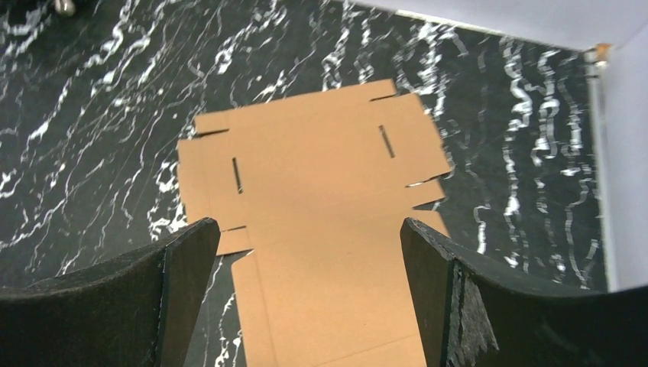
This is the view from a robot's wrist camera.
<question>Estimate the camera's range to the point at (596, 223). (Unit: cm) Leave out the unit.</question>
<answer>40.2</answer>
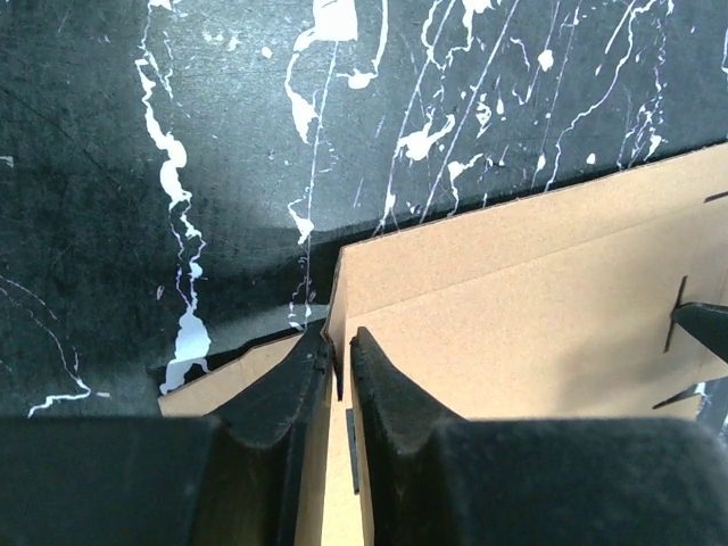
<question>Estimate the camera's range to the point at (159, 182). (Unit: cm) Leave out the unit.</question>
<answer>13.0</answer>
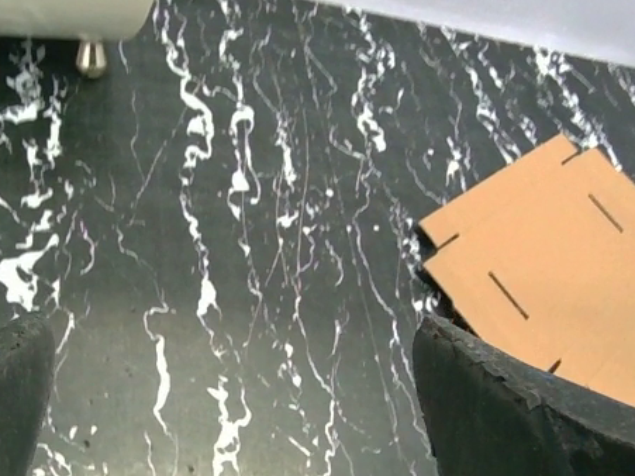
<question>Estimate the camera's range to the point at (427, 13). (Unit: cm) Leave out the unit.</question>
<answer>72.7</answer>
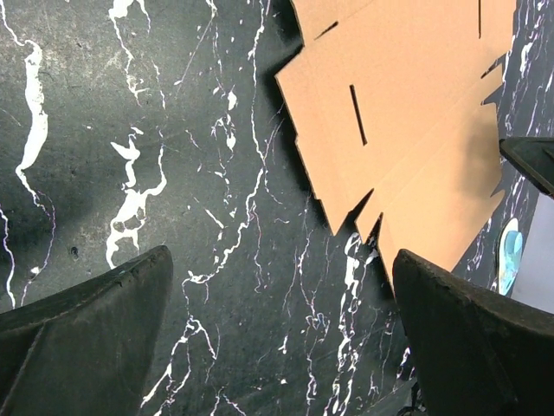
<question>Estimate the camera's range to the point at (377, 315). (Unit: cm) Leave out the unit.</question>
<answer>36.9</answer>
